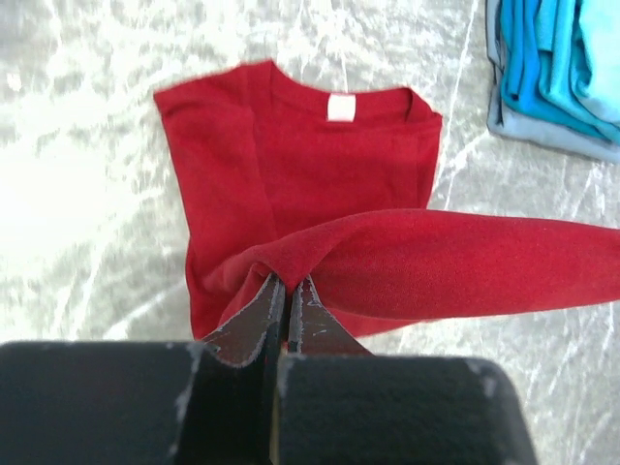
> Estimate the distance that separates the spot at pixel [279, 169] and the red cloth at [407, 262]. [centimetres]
18.1
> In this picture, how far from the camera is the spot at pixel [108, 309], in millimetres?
267
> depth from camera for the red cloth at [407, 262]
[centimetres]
16.2
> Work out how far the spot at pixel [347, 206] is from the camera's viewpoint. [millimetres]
343
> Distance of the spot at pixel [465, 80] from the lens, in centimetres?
43.3
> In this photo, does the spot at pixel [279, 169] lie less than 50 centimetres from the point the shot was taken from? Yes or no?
yes
